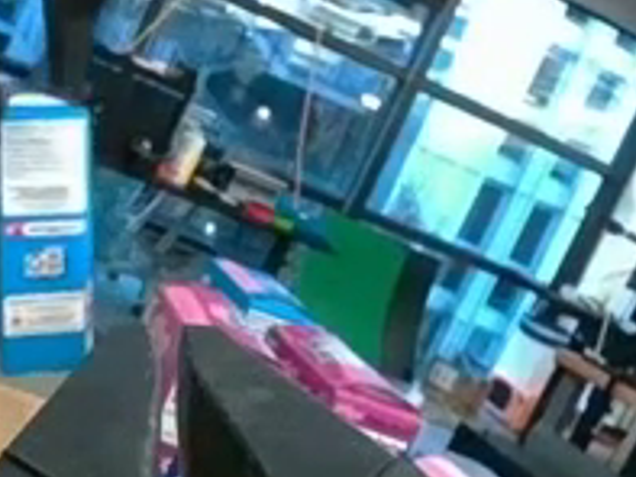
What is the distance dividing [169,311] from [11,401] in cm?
20.5

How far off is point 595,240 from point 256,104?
5.888ft

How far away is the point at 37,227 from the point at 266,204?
4.14 metres

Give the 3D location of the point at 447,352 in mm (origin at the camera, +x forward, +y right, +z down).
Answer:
(5273, 578, 542)

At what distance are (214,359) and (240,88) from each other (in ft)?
15.31

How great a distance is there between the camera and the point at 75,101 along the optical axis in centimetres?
45.2

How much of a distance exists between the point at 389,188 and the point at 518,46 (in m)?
0.89

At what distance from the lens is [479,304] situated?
5290mm

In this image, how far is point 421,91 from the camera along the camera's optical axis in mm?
5014

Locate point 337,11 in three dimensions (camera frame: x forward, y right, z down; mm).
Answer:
(4793, 67, -1026)

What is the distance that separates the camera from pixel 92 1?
17.74 inches

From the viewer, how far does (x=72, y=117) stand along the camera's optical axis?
441 millimetres

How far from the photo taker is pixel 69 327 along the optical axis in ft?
1.51

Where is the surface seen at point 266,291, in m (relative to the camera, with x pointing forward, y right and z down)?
(0.537, -0.028, 0.027)

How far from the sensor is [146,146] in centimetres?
397.8

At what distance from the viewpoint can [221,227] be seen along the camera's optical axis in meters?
4.66

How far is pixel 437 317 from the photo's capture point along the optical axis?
523.6 cm

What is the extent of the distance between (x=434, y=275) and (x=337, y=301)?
0.49 meters
